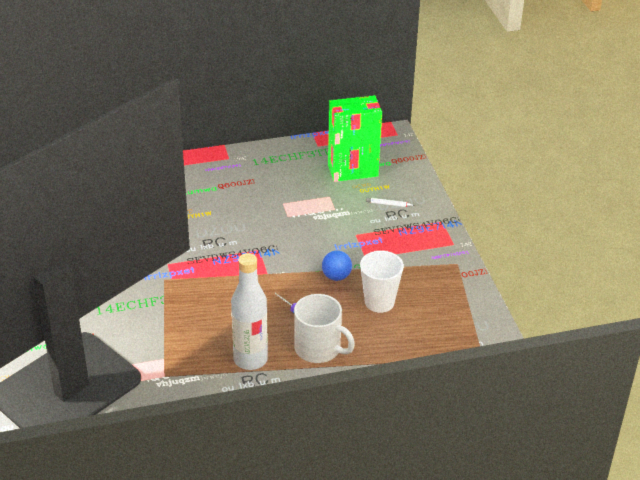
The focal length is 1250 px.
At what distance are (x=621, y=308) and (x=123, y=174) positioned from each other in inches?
77.65

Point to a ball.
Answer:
[336, 265]

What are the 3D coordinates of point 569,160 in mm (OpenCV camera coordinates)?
(813, -259, 4074)

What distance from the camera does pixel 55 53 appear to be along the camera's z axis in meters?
2.445

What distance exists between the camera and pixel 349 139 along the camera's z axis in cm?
252.4

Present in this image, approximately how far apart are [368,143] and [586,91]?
2.045 m

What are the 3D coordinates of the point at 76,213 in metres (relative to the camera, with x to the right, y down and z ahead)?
(-0.380, -0.041, 1.950)

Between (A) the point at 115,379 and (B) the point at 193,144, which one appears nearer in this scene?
(A) the point at 115,379

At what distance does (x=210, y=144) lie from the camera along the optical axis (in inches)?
105.55

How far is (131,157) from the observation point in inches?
78.12

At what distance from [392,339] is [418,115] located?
6.919 ft

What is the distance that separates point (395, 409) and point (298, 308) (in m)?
0.469

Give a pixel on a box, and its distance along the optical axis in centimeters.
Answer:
[354,138], 252.5 centimeters

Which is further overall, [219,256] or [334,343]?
[219,256]

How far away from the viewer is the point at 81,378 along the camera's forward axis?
6.929ft

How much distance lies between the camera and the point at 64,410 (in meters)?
2.092

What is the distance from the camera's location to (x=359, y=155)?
2.557 metres

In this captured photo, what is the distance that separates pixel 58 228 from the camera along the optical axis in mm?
1936

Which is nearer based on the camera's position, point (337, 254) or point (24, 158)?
point (24, 158)
